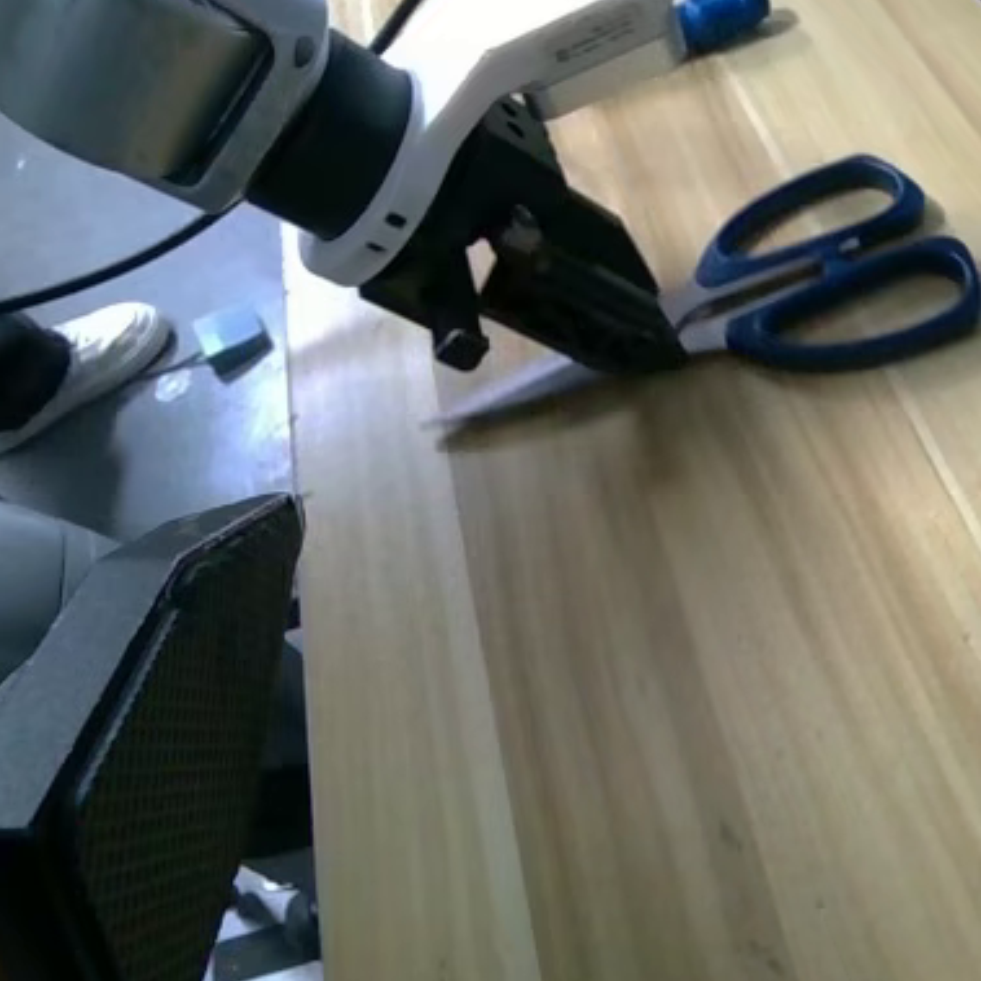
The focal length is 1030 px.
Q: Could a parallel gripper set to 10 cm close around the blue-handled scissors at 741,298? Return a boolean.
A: True
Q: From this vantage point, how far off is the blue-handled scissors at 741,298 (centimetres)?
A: About 33.4 cm.
